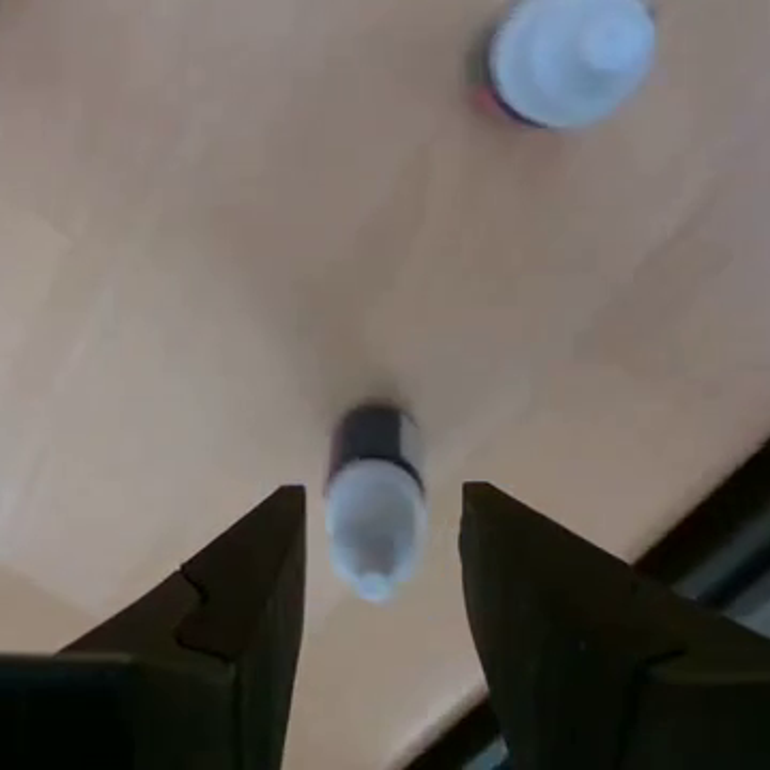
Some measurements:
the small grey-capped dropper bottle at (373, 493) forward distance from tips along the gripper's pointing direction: 0.5 inches
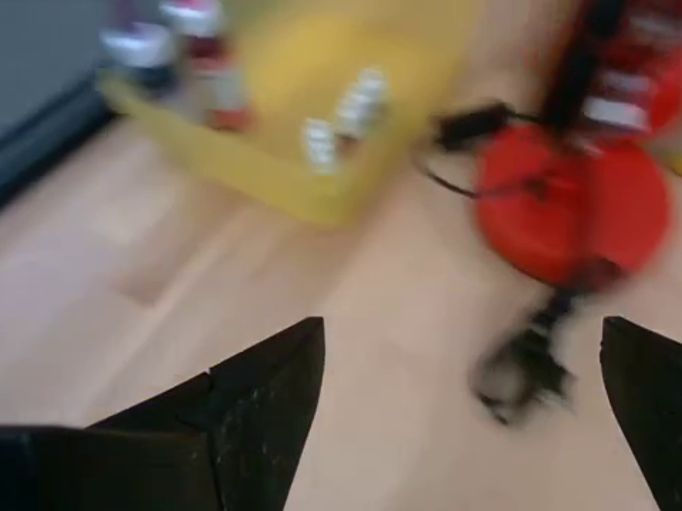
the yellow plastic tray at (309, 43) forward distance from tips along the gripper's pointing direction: 16.0 inches
